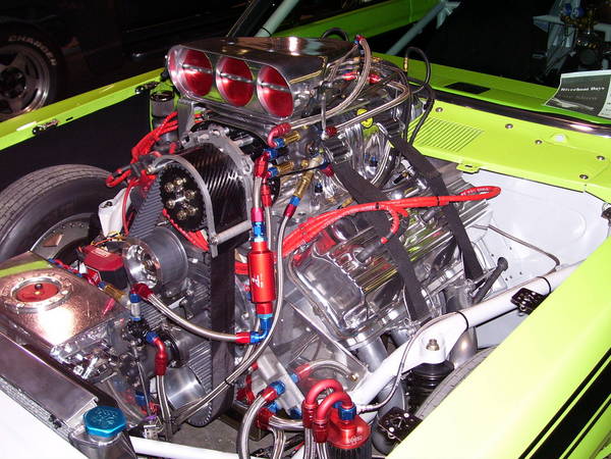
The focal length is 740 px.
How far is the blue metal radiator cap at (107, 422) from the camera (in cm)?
110.0
